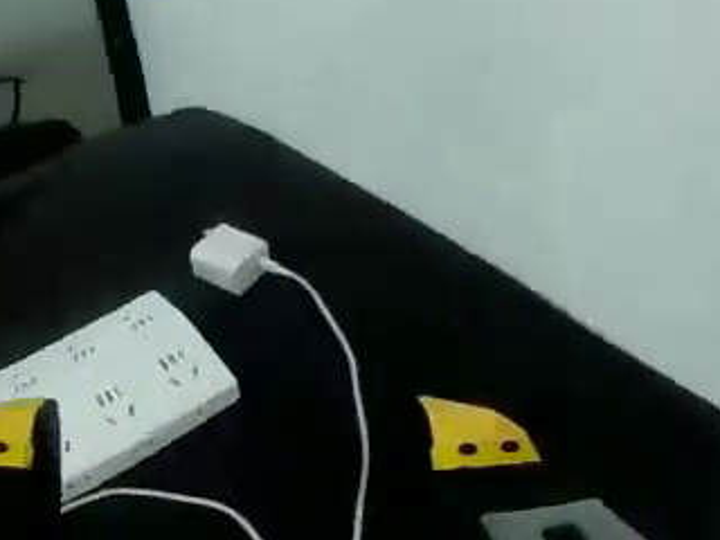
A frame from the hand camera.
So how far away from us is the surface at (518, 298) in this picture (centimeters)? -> 36.0 centimeters.
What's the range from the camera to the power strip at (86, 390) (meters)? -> I'd say 0.240 meters.
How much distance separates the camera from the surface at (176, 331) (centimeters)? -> About 27.9 centimeters from the camera.
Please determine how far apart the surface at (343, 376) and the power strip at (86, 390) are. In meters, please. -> Around 0.159 meters.
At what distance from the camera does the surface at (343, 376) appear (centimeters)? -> It's roughly 30.7 centimeters from the lens.
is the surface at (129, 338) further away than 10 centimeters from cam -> Yes
